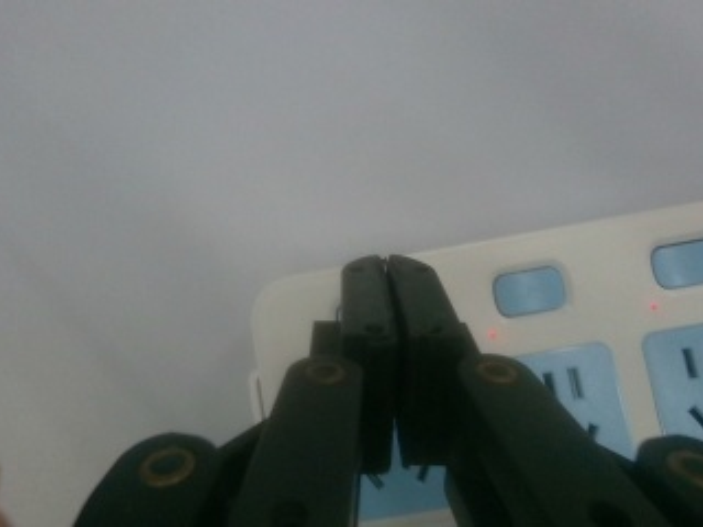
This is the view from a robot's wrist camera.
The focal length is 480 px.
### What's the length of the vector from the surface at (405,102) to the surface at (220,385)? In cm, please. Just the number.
11.4

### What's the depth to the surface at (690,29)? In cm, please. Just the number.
16.3

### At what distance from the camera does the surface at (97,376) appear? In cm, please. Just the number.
15.8

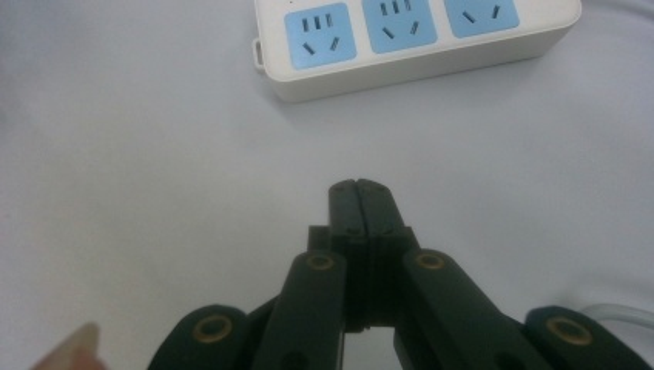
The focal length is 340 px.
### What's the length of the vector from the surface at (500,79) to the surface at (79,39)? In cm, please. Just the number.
27.1

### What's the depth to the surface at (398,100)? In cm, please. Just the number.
19.9

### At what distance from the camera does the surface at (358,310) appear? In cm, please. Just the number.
8.3

